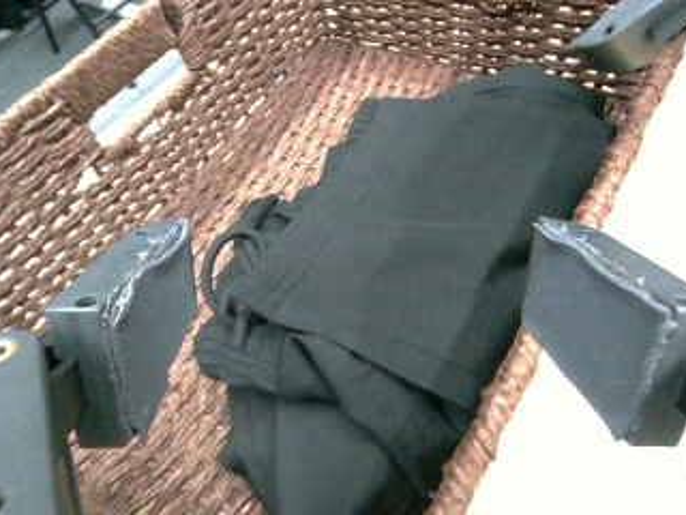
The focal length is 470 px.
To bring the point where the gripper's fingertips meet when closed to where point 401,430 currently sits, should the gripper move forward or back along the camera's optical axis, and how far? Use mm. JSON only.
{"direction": "forward", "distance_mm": 69}

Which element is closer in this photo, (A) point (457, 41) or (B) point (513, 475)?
(B) point (513, 475)

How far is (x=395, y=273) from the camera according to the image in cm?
21.4

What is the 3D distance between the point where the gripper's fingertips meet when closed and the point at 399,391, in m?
0.086

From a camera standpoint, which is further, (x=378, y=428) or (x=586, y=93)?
(x=586, y=93)

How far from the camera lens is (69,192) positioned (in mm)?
266

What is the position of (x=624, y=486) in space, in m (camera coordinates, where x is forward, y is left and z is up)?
(0.218, -0.130, -0.106)

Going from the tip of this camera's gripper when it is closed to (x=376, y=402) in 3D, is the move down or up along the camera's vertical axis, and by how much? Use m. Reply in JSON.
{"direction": "down", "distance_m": 0.050}

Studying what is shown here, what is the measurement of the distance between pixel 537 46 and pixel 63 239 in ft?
1.082

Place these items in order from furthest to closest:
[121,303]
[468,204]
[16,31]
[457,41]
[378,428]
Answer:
[16,31]
[457,41]
[468,204]
[378,428]
[121,303]

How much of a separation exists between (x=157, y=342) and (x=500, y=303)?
0.160m

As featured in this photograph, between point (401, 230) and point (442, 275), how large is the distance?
30 mm

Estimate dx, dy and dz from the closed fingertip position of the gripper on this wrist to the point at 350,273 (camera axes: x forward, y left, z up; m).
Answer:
(0.099, 0.003, -0.001)

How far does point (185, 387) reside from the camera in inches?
10.00

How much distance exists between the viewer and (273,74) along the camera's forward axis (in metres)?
0.373

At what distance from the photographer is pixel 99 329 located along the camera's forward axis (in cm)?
6.8

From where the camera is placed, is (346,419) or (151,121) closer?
(346,419)

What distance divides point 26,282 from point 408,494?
0.792ft

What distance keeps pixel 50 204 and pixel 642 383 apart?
29.1 centimetres

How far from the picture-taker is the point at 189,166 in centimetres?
33.5

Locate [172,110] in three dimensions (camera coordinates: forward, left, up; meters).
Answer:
(0.303, 0.113, 0.098)

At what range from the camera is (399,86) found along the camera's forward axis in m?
0.366

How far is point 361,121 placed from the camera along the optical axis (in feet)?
1.005

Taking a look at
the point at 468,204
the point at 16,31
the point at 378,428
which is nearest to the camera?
the point at 378,428

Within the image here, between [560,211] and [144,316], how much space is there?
0.713ft

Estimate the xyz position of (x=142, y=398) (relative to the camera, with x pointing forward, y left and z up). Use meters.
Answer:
(0.079, 0.035, -0.024)

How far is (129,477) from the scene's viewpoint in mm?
233
